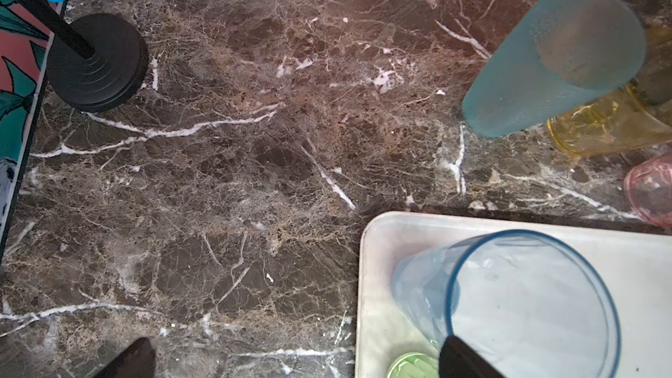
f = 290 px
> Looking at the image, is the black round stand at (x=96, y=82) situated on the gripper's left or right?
left
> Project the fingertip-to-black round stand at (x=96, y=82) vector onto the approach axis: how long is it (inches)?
10.8
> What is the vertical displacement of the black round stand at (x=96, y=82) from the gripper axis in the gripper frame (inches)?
up 1.6
